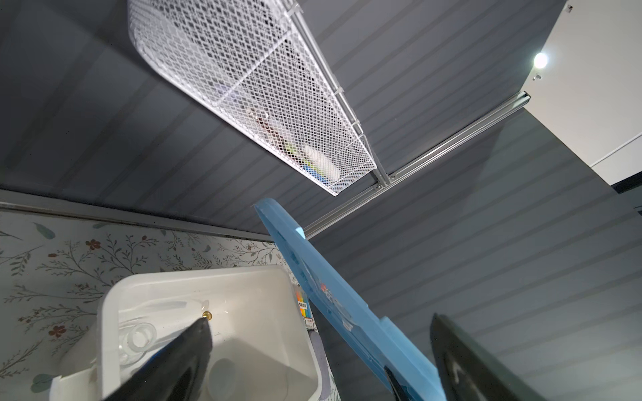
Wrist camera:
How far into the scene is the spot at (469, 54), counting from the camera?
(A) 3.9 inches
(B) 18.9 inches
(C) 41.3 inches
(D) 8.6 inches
(B) 18.9 inches
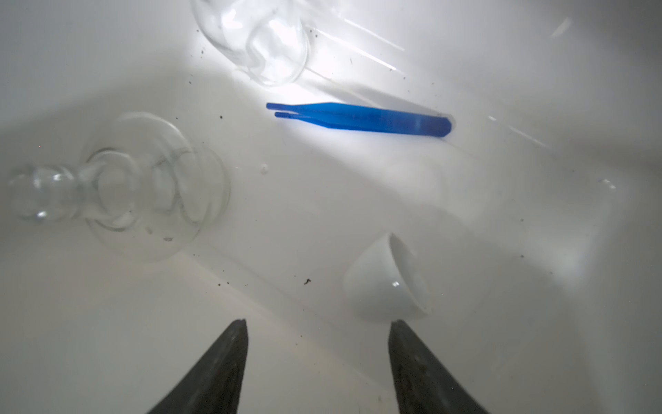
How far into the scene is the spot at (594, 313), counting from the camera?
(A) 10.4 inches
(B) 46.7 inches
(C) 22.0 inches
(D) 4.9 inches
(D) 4.9 inches
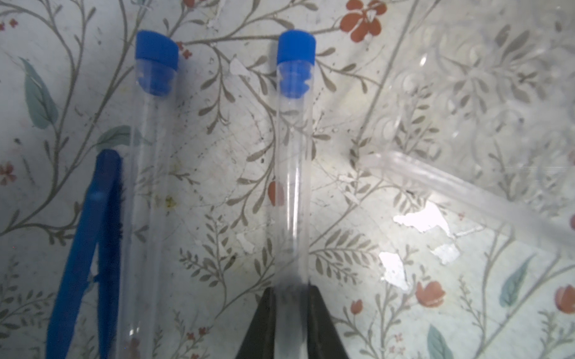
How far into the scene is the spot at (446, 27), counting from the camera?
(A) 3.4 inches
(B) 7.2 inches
(A) 3.4 inches
